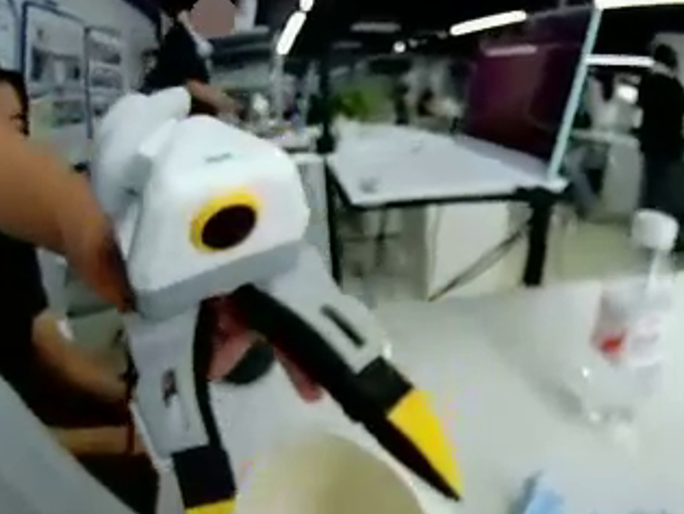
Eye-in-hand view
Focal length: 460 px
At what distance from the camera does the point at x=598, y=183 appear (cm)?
About 383.6cm from the camera.
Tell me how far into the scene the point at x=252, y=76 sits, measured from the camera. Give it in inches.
170.0in.
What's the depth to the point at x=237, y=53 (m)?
Roughly 4.168m from the viewpoint.
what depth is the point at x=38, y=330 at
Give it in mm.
The depth is 730mm.
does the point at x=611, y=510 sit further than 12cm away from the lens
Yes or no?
yes
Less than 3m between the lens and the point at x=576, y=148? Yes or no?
no
